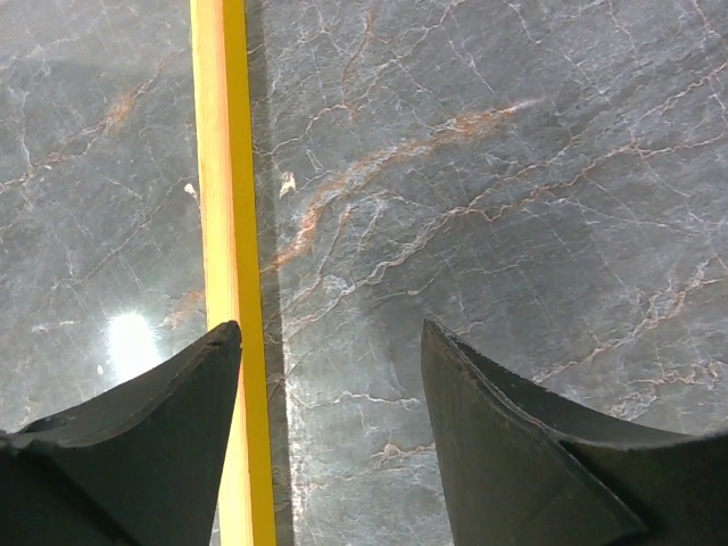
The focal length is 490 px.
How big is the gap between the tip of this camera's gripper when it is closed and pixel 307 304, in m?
0.058

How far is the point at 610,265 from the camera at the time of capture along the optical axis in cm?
17.8

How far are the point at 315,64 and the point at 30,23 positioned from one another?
163 mm

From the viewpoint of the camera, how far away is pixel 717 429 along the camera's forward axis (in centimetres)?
17.0

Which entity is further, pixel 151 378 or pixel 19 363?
pixel 19 363

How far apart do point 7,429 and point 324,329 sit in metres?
0.186

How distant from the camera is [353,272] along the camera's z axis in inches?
7.91

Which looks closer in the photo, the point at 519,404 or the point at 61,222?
the point at 519,404

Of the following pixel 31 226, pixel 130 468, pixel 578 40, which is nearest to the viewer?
pixel 130 468

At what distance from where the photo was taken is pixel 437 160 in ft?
0.633

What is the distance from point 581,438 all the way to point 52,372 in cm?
25.6

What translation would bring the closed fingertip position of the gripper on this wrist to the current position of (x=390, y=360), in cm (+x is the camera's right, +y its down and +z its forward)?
(2.1, 1.7, 4.8)

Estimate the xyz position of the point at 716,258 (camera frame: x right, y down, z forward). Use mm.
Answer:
(117, -5, 171)

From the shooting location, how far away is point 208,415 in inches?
4.30

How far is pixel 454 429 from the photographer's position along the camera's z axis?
0.361 ft

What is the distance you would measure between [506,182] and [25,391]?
0.254m

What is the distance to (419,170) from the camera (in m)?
0.195

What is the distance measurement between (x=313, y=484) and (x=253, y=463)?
2.7 centimetres

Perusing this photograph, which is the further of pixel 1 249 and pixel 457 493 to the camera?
pixel 1 249

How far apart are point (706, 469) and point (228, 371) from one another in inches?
4.27

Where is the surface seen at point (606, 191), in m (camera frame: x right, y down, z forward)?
(0.085, -0.029, 0.179)

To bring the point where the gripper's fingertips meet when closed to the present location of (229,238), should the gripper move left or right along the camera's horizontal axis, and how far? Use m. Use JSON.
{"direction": "left", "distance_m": 0.045}

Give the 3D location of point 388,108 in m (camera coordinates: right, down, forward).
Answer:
(0.009, -0.066, 0.198)

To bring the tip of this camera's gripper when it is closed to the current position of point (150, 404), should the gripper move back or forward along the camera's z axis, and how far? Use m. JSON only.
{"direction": "back", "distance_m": 0.067}

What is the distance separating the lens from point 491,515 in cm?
8.5

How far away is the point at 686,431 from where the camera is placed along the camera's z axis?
172 mm

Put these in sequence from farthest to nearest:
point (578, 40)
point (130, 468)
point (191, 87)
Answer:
point (191, 87), point (578, 40), point (130, 468)
